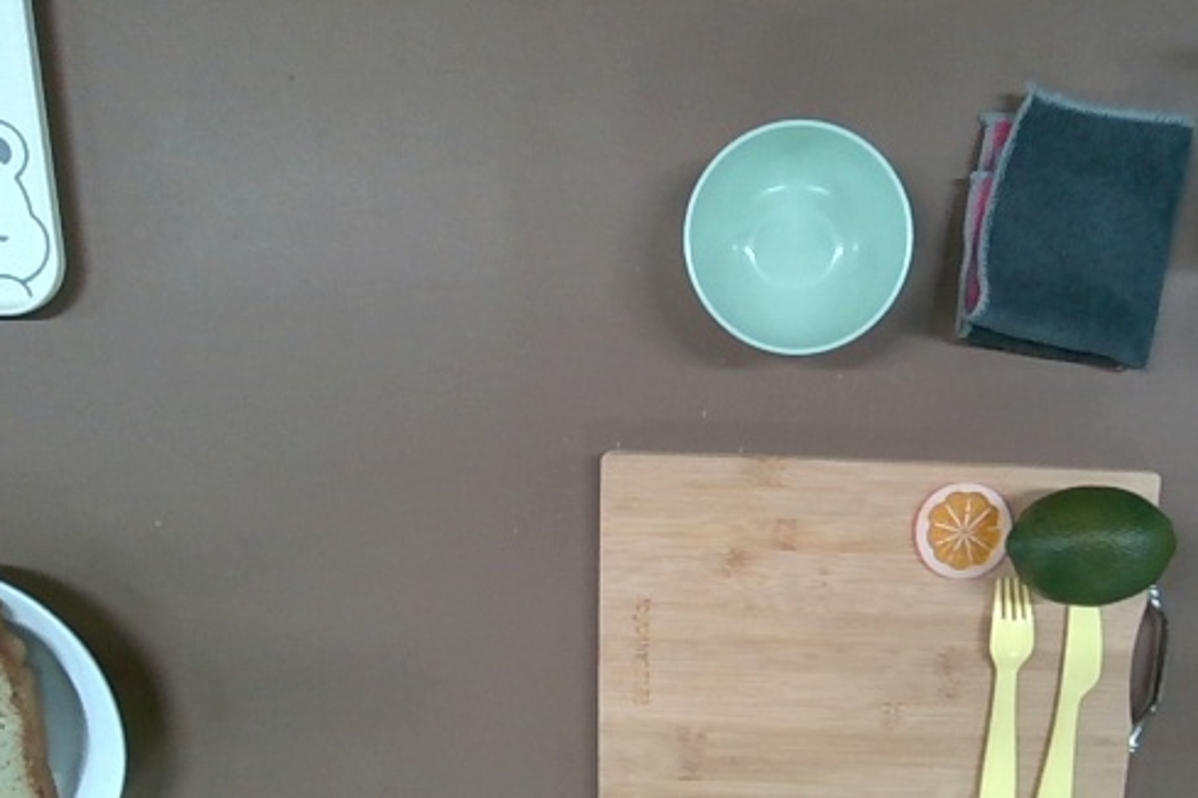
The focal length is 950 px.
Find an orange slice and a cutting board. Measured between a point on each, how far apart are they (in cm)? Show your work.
Orange slice: at (966, 517), depth ≈ 55.5 cm
Cutting board: at (797, 676), depth ≈ 57.8 cm
Gap across the image ≈ 13.8 cm
Depth gap = 57.8 - 55.5 = 2.3 cm
Total distance = sqrt(gap across the image^2 + depth gap^2) = sqrt(13.8^2 + 2.3^2) = 14.0 cm
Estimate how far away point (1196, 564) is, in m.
0.575
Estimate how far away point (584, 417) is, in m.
0.570
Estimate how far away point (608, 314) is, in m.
0.560
